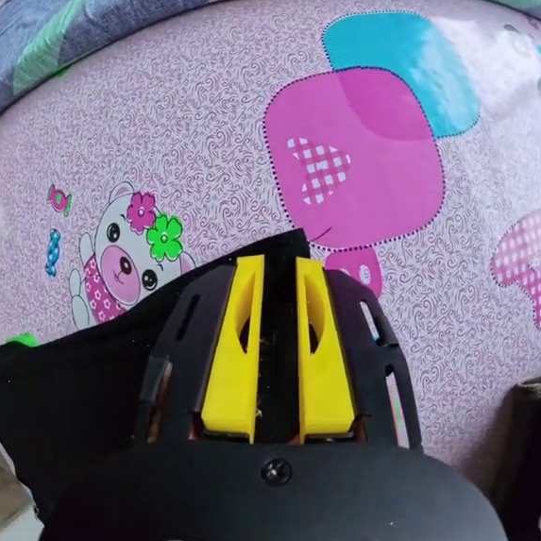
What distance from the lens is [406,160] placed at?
0.543ft

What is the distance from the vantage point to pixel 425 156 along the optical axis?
0.163 m

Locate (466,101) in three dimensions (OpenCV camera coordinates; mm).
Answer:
(162, -138, 154)

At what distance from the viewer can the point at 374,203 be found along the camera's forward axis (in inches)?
6.80

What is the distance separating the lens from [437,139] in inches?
6.33

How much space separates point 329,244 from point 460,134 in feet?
0.459

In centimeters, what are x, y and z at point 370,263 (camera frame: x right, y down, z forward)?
(7.0, -0.4, 17.7)

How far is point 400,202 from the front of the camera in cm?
16.8

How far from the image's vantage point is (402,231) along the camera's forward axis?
0.557 ft

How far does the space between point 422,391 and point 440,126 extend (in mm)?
204

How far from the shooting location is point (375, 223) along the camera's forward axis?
0.568ft

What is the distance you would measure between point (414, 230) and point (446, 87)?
0.130 metres

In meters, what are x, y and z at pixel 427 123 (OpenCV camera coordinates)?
(0.119, -0.111, 0.161)

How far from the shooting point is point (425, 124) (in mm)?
161

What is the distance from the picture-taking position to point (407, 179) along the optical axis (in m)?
0.166
